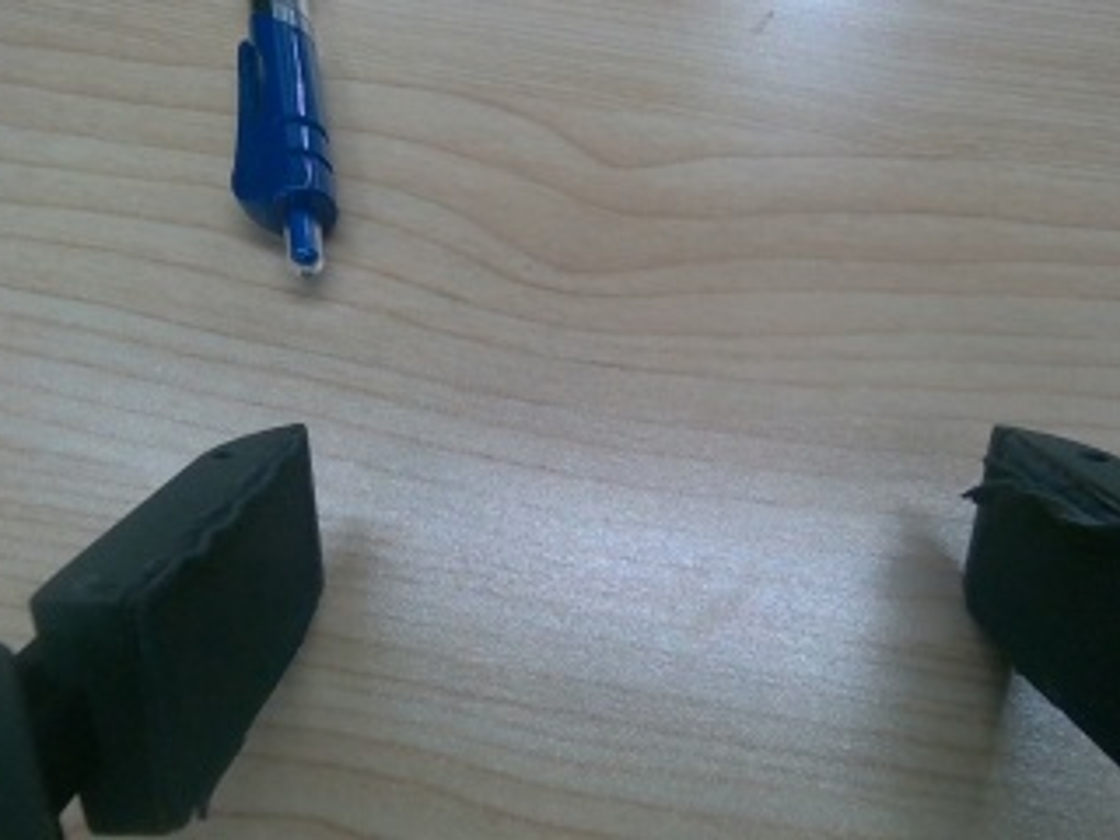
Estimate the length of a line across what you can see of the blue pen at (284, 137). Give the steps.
True size ≈ 1.4 cm
Endpoints: (240, 144), (323, 132)
Apparent size = sqrt((323 - 240)^2 + (144 - 132)^2) = 84 px
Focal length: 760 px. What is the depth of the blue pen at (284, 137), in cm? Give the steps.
Depth = focal length * true size / apparent size = 760 * 1.4 / 84 = 12.7 cm
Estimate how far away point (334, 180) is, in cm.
12.6
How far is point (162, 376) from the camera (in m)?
0.116
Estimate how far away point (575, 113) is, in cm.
14.2
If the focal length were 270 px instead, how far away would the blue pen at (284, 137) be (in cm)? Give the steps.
Depth = focal length * true size / apparent size = 270 * 1.4 / 84 = 4.5 cm
